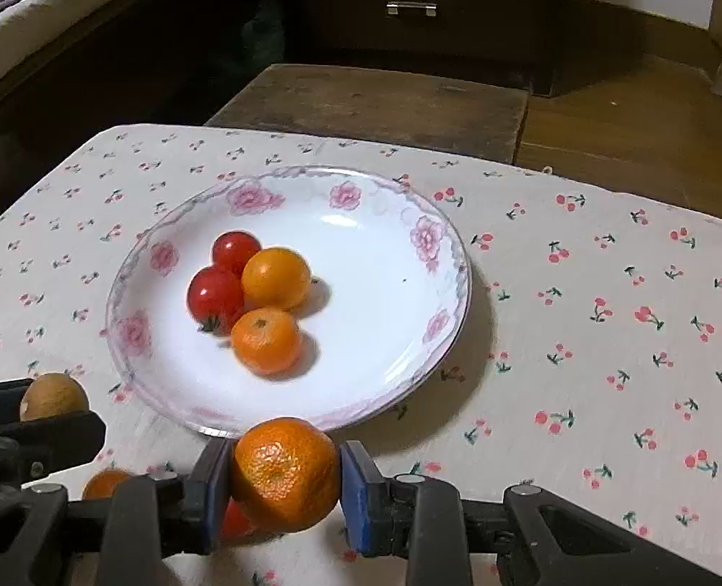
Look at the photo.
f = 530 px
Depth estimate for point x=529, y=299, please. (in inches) 11.4 inches
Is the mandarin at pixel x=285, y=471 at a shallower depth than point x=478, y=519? no
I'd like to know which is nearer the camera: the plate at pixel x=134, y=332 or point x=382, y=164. the plate at pixel x=134, y=332
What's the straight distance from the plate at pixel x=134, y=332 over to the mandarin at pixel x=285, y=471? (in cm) 16.5 centimeters
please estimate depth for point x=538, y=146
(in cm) 88.1 centimeters
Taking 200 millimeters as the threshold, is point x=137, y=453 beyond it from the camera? yes
